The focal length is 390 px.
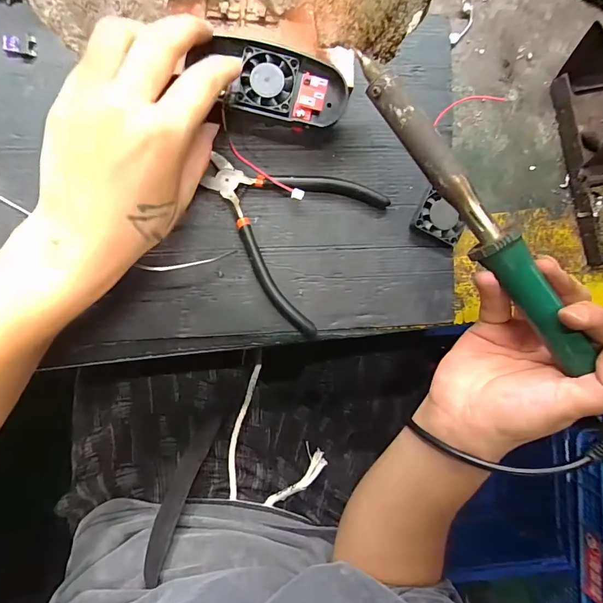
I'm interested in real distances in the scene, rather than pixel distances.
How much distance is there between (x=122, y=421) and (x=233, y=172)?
300 millimetres

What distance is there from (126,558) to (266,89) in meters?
0.41

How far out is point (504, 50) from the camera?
0.33 meters

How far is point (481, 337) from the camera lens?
28.3cm

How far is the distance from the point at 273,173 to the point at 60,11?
0.518ft

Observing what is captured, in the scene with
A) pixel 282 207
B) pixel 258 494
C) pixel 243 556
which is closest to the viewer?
pixel 282 207

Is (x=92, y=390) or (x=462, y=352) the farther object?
(x=92, y=390)

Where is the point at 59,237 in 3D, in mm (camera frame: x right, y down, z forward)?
(-133, -35, 212)

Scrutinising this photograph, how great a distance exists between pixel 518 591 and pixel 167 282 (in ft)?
4.23

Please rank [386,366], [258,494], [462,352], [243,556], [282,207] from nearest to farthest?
1. [462,352]
2. [282,207]
3. [243,556]
4. [258,494]
5. [386,366]

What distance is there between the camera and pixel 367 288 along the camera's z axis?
316 millimetres

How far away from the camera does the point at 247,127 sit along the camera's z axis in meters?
0.31

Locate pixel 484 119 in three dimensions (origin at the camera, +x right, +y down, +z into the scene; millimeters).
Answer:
(157, -157, 333)

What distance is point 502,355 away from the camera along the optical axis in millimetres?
276

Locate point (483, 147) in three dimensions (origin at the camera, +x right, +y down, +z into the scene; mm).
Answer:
(155, -132, 331)

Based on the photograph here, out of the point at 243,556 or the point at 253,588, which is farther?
the point at 243,556

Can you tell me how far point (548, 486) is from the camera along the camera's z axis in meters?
0.89

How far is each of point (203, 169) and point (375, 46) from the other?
0.474 ft

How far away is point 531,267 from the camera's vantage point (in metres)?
0.23

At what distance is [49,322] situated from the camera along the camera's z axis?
0.22 metres

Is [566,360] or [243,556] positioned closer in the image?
[566,360]

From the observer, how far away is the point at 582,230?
334 mm

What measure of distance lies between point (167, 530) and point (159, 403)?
131 mm
